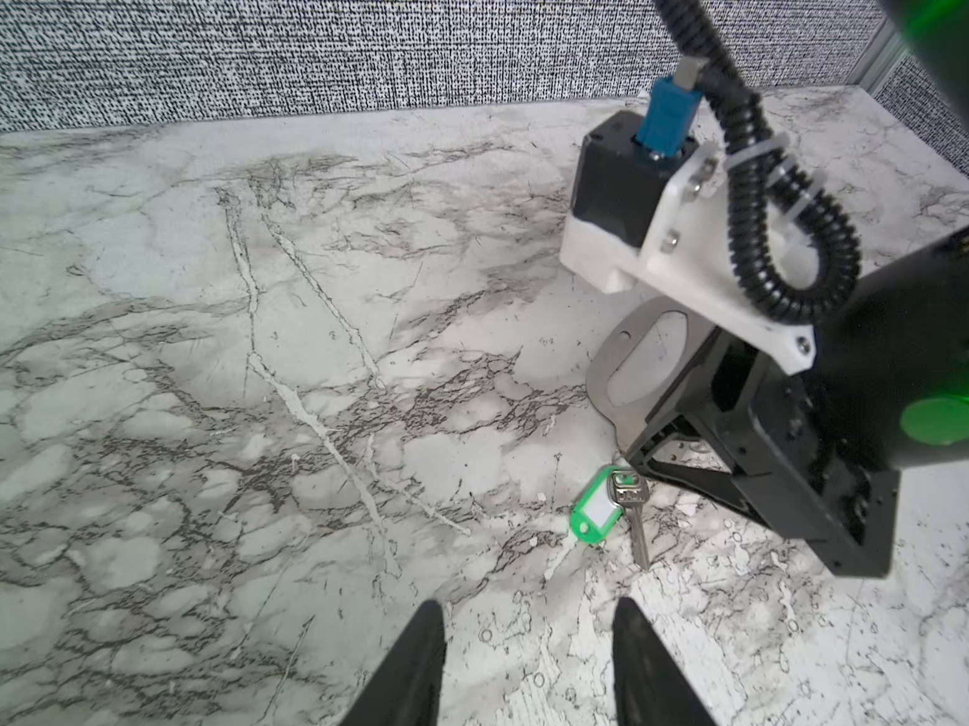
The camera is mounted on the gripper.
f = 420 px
you're the gripper. is the green plastic key tag less than 3 inches from your fingertips? Answer yes or no.
=> No
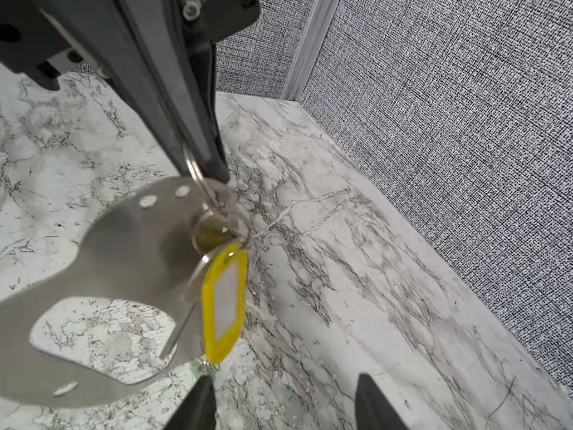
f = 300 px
you're the gripper. is the yellow tag less than 0.7 inches from your fingertips? Answer yes or no.
=> No
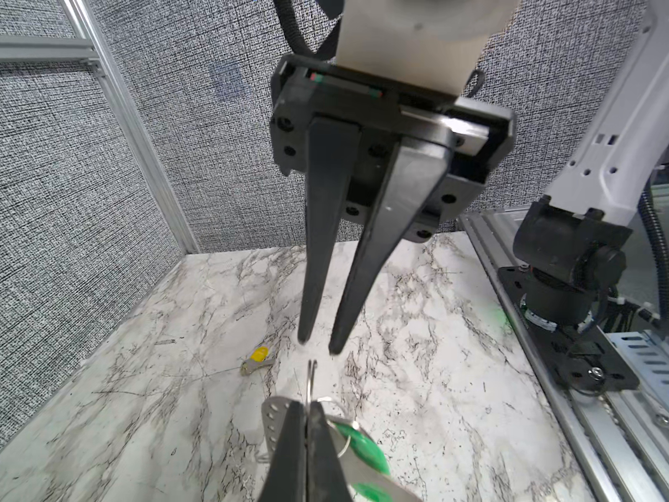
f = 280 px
you're the gripper. is the yellow tag less than 6.8 inches from your fingertips? Answer yes or no.
=> No
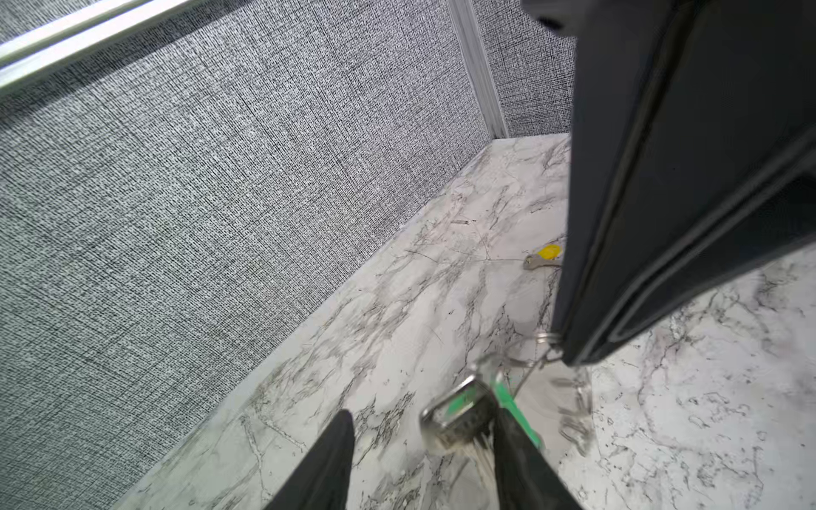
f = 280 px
you're the gripper. is the yellow tag less than 30 inches from your fingertips? Answer yes or no.
=> Yes
